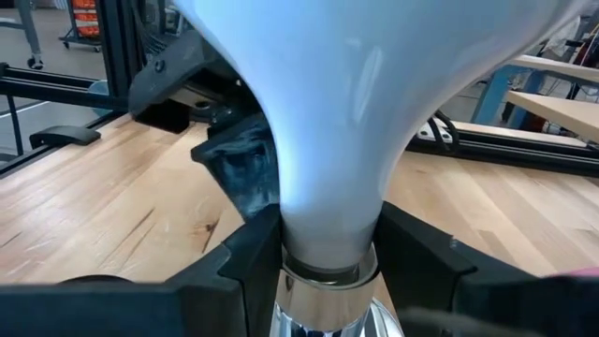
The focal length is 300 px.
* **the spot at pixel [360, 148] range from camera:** 0.07 m.
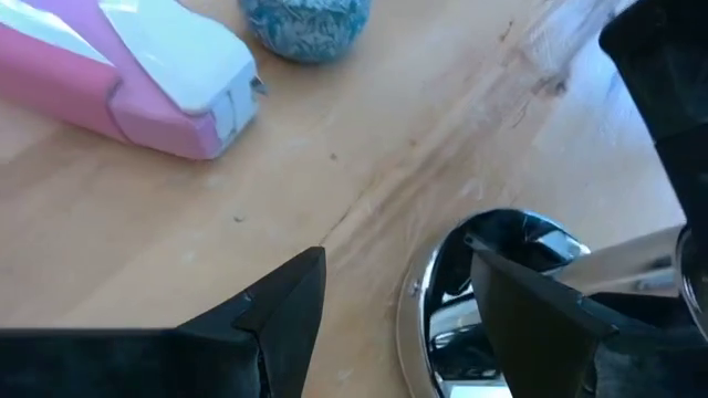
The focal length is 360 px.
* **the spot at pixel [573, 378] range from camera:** 0.06 m.
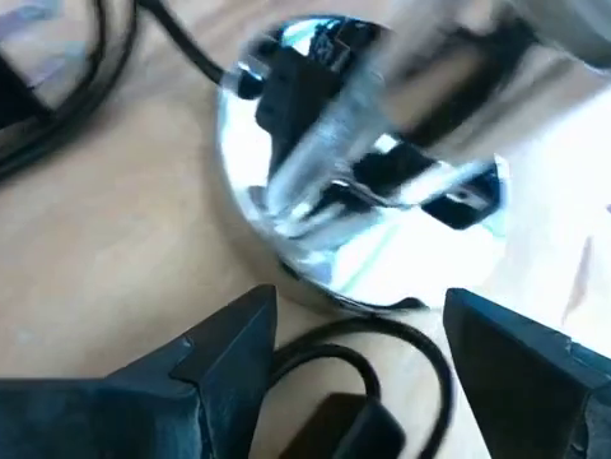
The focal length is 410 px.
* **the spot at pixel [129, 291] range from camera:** 0.10 m.
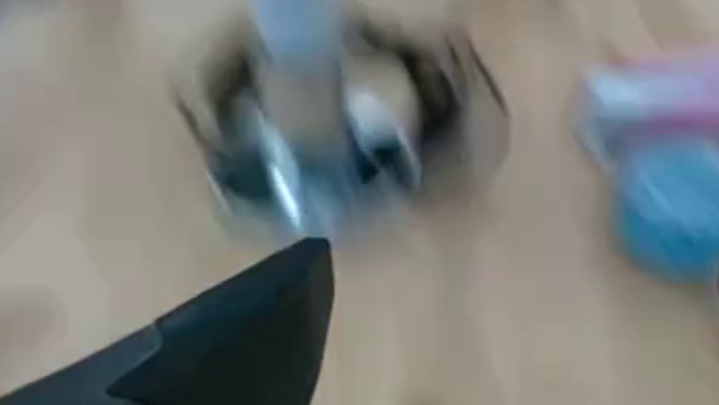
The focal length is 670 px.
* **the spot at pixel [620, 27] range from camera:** 0.47 m.
